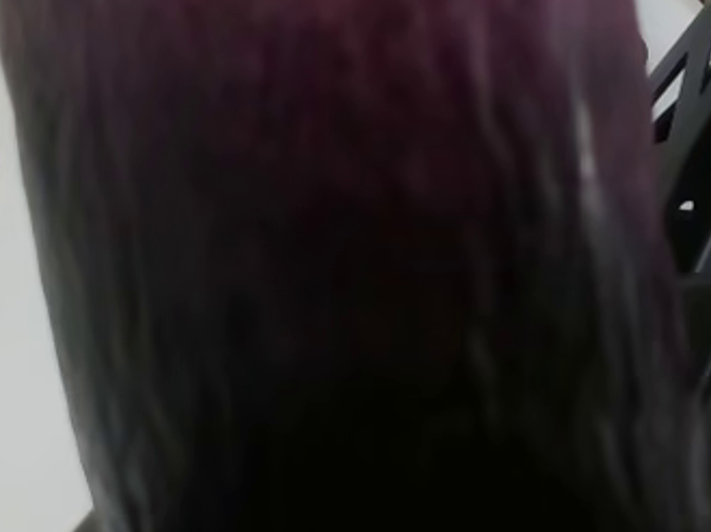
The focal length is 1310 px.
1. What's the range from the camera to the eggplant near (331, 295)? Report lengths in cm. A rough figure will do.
8 cm.
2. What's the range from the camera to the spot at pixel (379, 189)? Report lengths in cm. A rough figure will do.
8 cm.
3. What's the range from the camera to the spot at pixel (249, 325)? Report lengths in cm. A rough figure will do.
8 cm.
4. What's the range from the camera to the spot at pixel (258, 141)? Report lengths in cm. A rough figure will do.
8 cm.
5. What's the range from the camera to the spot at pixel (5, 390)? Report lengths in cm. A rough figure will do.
30 cm.
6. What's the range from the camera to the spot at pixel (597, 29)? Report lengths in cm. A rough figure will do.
8 cm.
